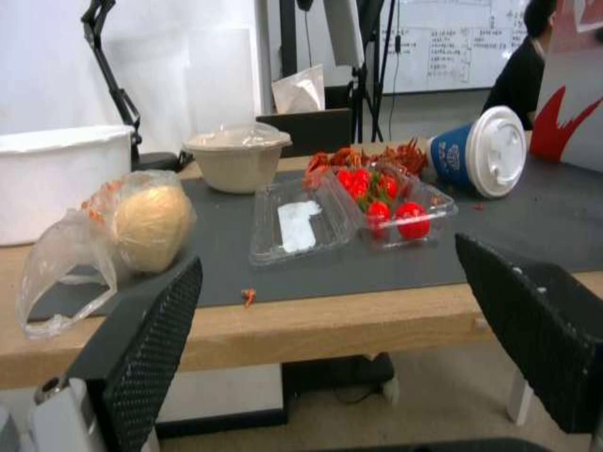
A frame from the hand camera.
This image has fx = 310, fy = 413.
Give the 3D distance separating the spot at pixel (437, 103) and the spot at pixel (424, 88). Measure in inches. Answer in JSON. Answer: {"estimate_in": 11.6}
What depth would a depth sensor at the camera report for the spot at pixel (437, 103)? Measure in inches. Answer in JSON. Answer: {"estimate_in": 111.7}
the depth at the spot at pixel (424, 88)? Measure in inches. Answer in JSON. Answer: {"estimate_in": 103.6}
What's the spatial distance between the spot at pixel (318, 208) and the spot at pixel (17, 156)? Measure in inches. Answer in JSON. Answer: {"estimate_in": 13.8}
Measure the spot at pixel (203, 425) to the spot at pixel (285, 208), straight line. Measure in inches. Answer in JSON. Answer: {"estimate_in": 36.5}
